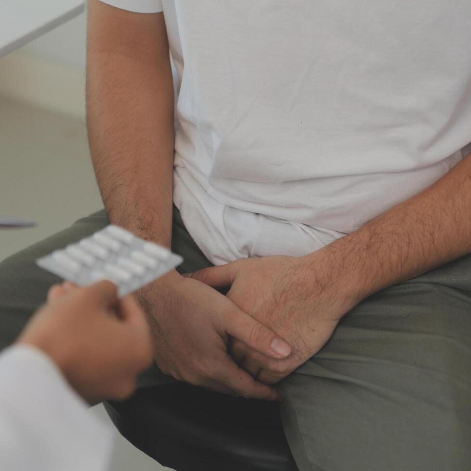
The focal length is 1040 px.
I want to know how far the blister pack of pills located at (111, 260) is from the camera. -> about 73.7 cm
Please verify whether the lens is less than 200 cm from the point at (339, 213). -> yep
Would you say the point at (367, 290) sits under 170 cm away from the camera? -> yep
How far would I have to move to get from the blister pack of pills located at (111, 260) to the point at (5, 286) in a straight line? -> about 25.2 cm
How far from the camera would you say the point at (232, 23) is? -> about 91.6 cm
